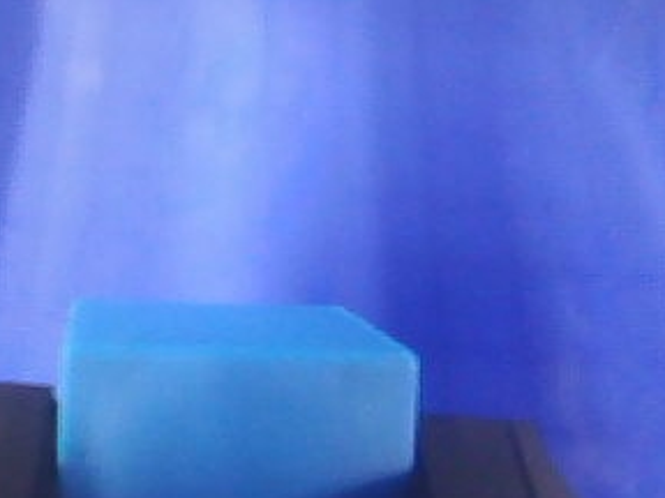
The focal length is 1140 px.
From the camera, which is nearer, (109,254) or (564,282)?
(109,254)

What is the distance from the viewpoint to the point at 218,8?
454mm

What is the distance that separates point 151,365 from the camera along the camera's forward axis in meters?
0.100

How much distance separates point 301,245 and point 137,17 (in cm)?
12.0

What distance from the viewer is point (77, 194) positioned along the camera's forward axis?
0.390 meters

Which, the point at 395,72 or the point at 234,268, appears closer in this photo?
the point at 234,268

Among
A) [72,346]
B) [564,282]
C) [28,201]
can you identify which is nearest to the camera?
[72,346]

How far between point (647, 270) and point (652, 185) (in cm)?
4.0

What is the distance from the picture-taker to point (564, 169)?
0.442 meters

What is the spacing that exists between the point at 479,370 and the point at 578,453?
4.0cm

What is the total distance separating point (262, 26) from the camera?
0.453 m

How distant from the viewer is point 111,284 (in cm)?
37.3

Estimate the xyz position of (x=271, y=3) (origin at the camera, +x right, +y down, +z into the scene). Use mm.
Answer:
(-25, -100, 461)

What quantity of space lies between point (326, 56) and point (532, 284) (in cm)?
12.1

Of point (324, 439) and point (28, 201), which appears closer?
point (324, 439)

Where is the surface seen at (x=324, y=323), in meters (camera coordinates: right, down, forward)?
(-0.001, 0.008, 0.116)

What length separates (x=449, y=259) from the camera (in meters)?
0.408

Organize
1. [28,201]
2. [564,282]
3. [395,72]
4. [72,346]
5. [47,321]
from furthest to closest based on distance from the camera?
[395,72], [564,282], [28,201], [47,321], [72,346]

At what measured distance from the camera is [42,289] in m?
0.367

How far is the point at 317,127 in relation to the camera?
16.93 inches

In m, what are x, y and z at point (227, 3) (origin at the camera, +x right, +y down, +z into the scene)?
(-0.042, -0.099, 0.456)

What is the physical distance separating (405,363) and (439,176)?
12.95 inches
